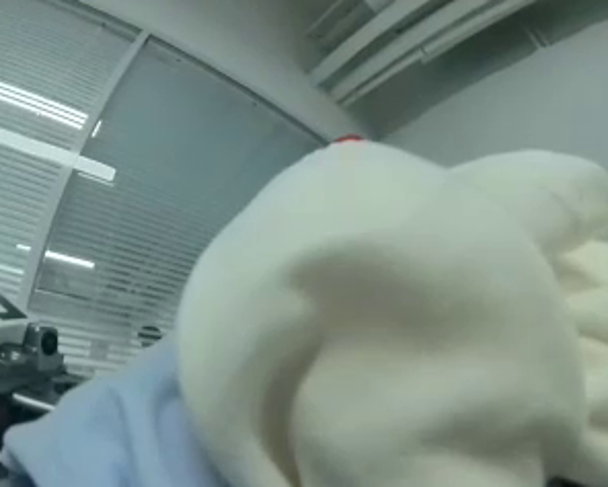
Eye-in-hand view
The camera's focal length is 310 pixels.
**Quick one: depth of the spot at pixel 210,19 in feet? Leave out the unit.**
4.2

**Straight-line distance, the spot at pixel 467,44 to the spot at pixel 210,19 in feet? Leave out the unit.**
4.4

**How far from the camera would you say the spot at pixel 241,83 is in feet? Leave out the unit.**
4.1

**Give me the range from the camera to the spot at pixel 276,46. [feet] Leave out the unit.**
5.0

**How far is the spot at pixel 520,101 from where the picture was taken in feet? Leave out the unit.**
3.8

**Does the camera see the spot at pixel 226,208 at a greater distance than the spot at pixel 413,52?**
No

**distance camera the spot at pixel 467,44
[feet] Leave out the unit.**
5.0

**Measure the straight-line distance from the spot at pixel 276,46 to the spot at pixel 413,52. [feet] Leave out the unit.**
2.3

